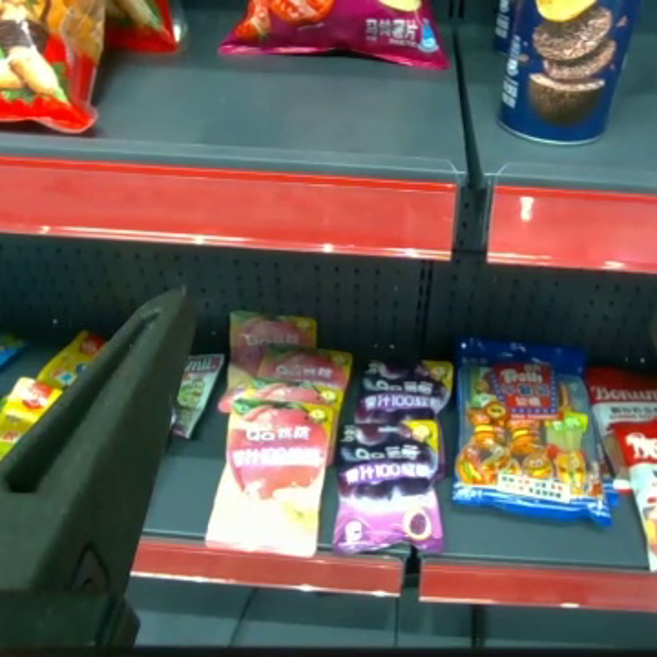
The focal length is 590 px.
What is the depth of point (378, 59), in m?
0.448
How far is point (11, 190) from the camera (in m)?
0.315
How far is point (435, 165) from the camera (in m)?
0.306
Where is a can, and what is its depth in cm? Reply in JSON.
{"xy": [572, 33], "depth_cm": 30.5}
